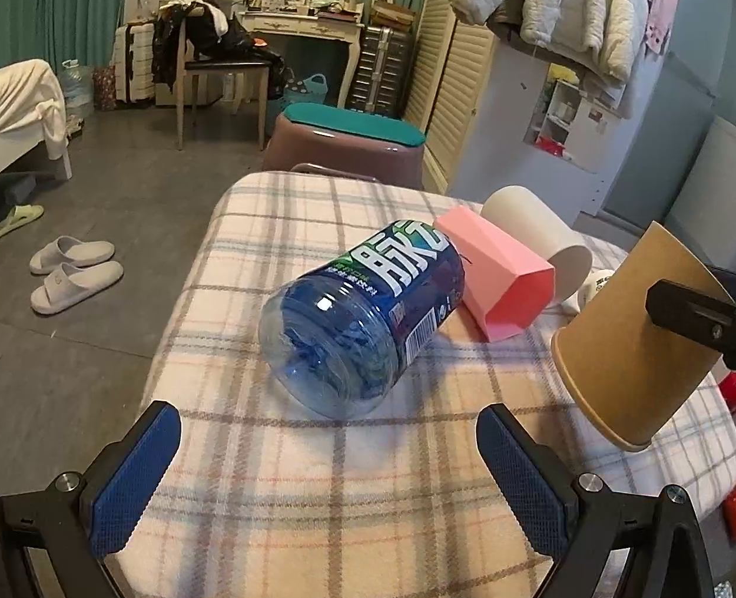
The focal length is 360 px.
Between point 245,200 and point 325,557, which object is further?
point 245,200

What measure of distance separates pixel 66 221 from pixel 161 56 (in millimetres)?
908

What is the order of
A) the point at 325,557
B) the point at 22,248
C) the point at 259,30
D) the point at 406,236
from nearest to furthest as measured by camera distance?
the point at 325,557 → the point at 406,236 → the point at 22,248 → the point at 259,30

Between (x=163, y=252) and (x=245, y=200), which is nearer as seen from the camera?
(x=245, y=200)

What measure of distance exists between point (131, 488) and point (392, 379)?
11.7cm

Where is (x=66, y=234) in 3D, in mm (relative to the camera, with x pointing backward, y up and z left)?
(-920, 231, 1030)

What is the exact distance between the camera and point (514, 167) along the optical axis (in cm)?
122.8

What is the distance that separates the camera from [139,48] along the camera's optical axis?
1.62m

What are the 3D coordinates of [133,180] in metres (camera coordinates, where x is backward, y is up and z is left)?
(-1.245, 0.513, 0.980)

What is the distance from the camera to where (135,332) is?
0.75 meters

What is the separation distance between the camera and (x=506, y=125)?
1113 mm

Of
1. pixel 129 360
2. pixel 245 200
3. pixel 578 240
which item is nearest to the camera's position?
pixel 578 240

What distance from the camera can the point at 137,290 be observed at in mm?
847

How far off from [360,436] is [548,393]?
141 millimetres

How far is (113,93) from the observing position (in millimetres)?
1846

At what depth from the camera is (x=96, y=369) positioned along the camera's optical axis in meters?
0.65

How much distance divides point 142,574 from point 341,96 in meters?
2.40

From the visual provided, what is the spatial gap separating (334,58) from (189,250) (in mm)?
1780

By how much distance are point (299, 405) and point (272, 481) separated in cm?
4.4

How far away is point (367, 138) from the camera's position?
671 mm

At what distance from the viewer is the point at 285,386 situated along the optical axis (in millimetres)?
178

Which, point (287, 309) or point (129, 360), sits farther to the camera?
point (129, 360)

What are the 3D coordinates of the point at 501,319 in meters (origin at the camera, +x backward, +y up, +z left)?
(-0.237, -0.014, -0.092)
